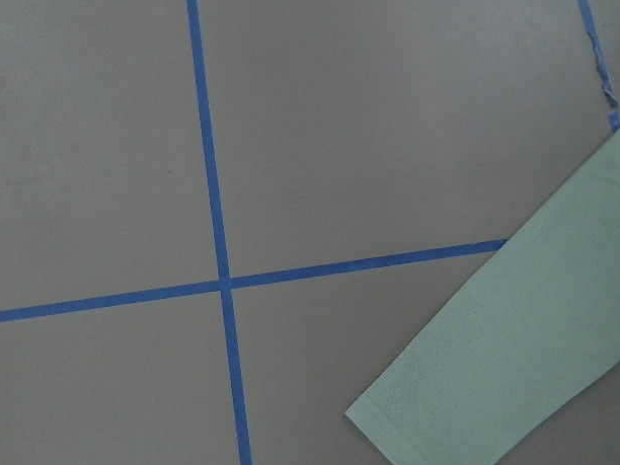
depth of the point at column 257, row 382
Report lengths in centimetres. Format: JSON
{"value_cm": 41.8}
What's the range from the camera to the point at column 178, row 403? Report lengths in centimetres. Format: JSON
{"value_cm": 41.3}
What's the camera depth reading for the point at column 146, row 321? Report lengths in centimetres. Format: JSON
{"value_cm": 42.4}
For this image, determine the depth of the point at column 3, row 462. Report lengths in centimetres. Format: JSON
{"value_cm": 40.1}
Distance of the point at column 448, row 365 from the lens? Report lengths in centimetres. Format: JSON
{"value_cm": 42.4}
